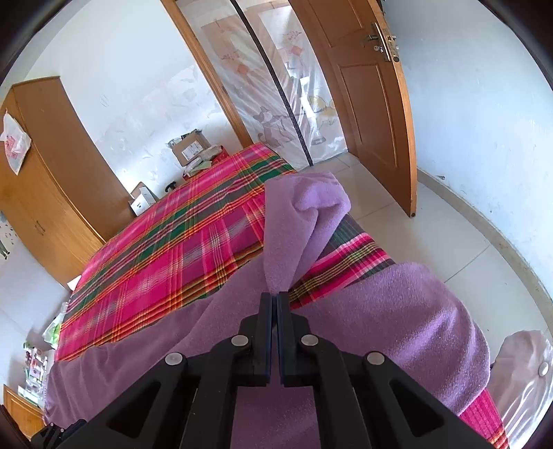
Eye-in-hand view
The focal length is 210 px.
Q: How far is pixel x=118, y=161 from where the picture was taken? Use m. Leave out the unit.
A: 1.186
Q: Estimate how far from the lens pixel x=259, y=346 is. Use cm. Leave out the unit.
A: 7.8
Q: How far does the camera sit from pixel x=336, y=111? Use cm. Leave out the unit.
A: 154.3
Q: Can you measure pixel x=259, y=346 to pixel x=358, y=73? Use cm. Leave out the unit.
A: 127.2
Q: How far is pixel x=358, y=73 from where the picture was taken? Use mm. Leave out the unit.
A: 794
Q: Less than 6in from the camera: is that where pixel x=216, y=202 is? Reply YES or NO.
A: NO
